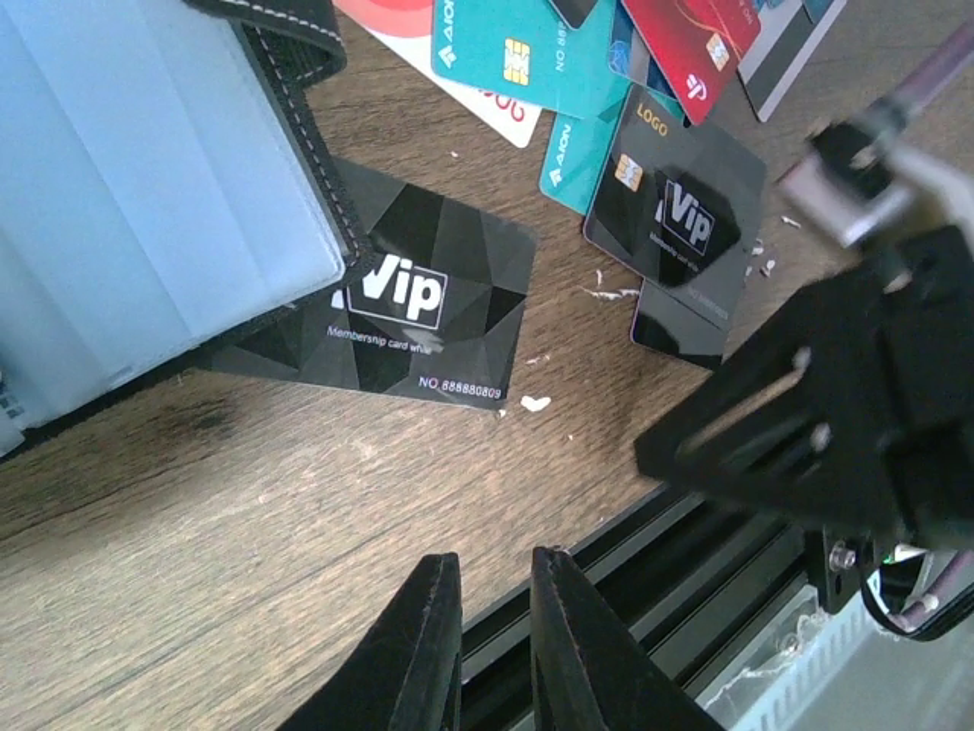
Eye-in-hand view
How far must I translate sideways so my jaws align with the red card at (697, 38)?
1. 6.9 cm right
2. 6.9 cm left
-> 1. 6.9 cm right
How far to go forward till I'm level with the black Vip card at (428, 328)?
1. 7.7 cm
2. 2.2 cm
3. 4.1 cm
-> 1. 7.7 cm
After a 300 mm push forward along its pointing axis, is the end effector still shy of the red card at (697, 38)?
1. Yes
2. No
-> 2. No
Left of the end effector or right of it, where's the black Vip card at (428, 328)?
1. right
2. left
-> 2. left
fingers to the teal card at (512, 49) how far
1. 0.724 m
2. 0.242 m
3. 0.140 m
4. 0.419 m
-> 3. 0.140 m
